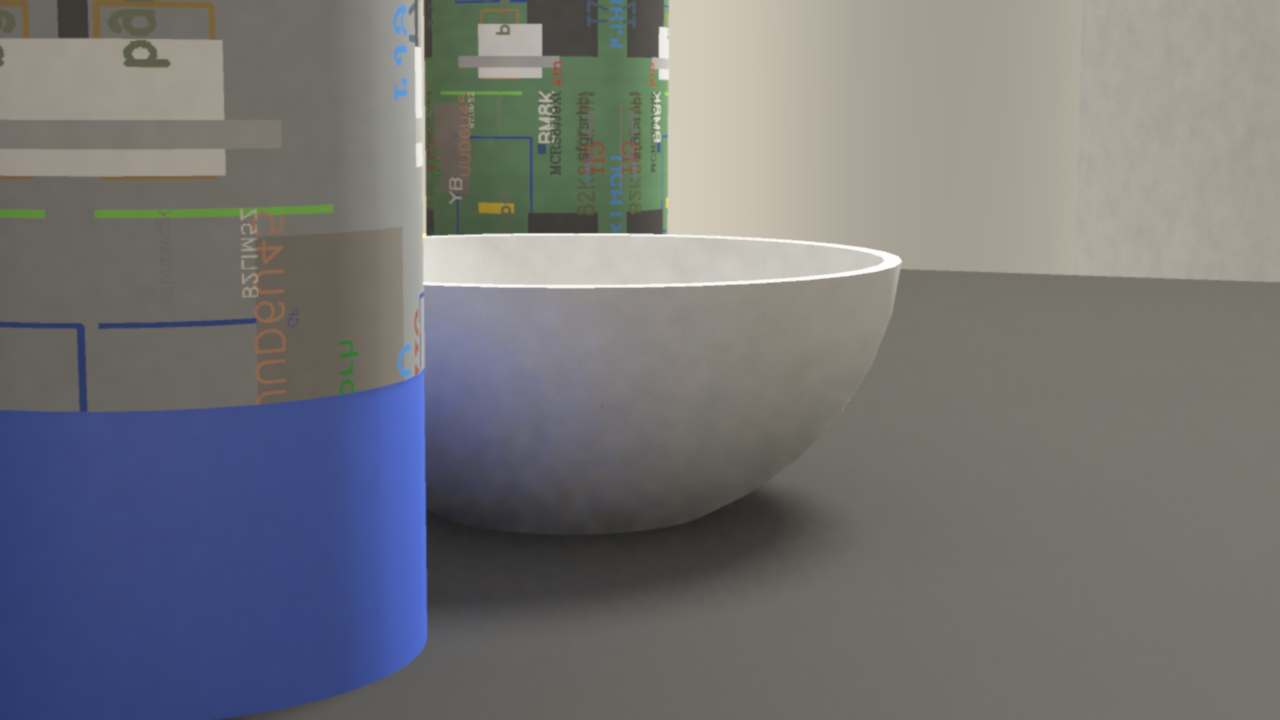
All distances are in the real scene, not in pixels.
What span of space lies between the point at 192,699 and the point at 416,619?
39mm

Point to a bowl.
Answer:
[634,371]

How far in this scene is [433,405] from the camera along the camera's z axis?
328 millimetres

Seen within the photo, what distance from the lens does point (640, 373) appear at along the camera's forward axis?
0.32m

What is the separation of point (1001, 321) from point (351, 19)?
478 millimetres

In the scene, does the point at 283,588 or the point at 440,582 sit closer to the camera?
the point at 283,588

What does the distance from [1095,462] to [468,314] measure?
171 millimetres

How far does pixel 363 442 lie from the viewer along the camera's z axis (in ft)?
0.86

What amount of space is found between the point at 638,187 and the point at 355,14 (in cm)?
22.2

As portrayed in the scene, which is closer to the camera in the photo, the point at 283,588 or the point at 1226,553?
the point at 283,588

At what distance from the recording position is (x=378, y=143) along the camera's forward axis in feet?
0.85

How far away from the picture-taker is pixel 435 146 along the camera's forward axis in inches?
18.72

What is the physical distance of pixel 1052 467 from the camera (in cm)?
42.3

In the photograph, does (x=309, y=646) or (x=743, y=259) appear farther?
(x=743, y=259)

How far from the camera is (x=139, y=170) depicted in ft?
0.78

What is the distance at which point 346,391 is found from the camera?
257 millimetres

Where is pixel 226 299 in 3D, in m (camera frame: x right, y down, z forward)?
(-0.051, -0.007, 0.244)

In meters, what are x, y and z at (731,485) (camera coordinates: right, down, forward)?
(0.016, 0.022, 0.352)
